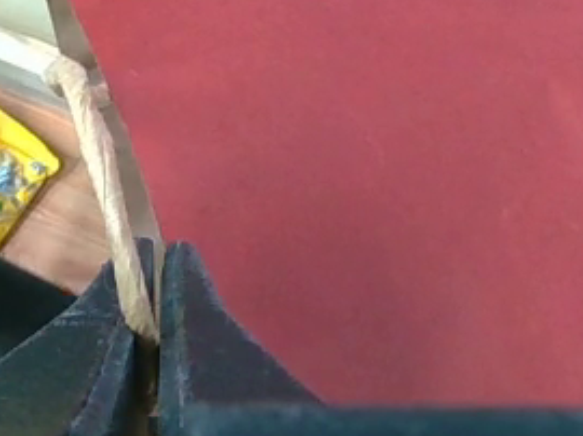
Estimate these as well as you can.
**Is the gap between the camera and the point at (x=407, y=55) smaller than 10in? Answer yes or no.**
Yes

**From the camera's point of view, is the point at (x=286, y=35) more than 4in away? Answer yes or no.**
Yes

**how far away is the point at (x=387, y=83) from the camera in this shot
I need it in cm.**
About 18.9cm

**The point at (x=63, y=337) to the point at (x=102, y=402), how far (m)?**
About 0.020m

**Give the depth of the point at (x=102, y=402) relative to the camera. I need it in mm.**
About 78mm

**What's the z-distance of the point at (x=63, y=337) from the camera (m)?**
About 0.096m

